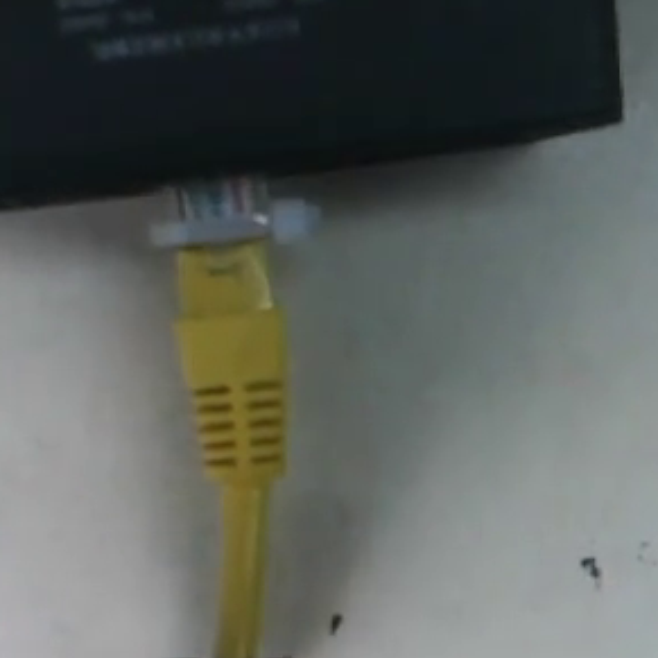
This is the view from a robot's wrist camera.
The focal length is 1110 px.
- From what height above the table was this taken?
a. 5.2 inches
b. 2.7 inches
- a. 5.2 inches
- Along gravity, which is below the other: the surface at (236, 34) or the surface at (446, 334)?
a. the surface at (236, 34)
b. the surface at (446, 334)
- b. the surface at (446, 334)
